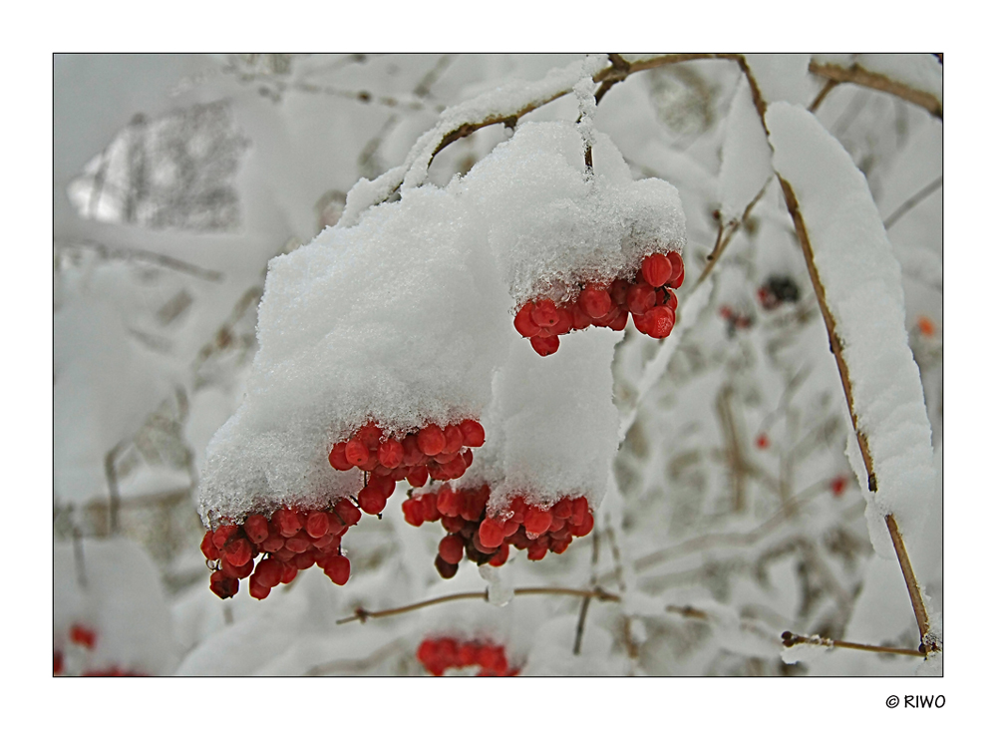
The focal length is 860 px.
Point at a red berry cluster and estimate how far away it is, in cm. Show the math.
Pixel: (496, 529)
Endpoints: (406, 521), (591, 529)
Size in pixels = sqrt((591 - 406)^2 + (529 - 521)^2) = 185 px
Real size ≈ 5.5 cm
Distance = focal length * real size / size in pixels = 860 * 5.5 / 185 = 25.6 cm
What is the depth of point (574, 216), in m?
0.206
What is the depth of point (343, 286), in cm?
22.6
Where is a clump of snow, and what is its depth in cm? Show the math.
Pixel: (861, 310)
Endpoints: (798, 107), (917, 526)
Size in pixels = sqrt((917 - 798)^2 + (526 - 107)^2) = 436 px
Real size ≈ 12.4 cm
Distance = focal length * real size / size in pixels = 860 * 12.4 / 436 = 24.5 cm
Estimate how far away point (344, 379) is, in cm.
21.8
